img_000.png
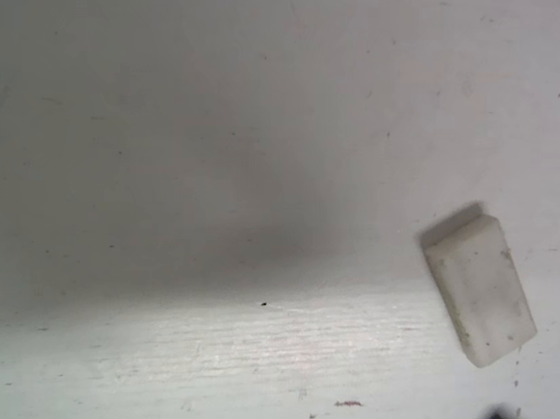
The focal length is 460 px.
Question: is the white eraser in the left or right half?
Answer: right

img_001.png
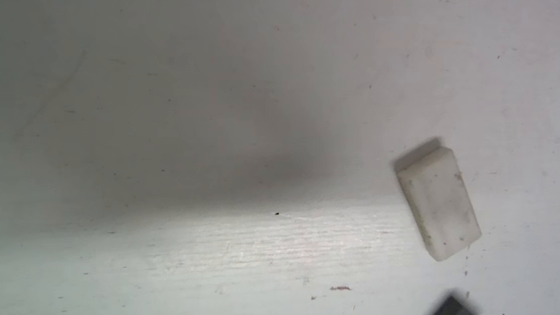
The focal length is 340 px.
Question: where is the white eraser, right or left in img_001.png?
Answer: right

